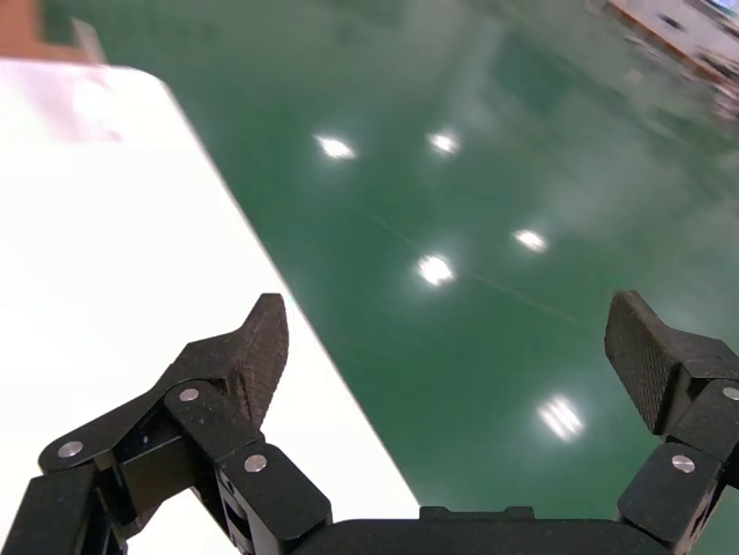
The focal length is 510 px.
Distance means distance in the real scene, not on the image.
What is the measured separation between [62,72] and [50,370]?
607 mm

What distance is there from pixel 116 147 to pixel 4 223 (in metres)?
0.217

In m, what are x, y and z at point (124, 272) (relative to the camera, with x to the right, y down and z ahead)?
(-0.329, -0.007, 0.713)

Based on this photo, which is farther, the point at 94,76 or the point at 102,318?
the point at 94,76

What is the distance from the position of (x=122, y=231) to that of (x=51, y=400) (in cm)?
26.8

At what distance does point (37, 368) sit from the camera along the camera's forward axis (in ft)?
1.955

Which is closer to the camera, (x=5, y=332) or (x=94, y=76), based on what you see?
(x=5, y=332)

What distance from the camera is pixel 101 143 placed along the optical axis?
2.806ft

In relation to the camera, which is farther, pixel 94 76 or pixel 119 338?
pixel 94 76

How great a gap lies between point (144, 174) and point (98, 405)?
1.323 ft

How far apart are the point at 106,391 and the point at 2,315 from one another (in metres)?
0.156

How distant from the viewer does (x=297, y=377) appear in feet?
2.229

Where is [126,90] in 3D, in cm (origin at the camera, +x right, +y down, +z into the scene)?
(-43.9, -34.0, 96.2)

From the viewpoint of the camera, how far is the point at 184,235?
0.783 meters

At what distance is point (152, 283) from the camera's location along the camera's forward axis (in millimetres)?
714

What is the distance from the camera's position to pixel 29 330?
62.3 centimetres

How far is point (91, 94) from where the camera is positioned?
92.7 cm

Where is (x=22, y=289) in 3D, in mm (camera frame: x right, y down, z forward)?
(-423, 15, 656)

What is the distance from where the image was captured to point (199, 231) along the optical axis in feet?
2.613

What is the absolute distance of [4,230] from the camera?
2.309 feet

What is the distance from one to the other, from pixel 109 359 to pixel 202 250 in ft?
0.698
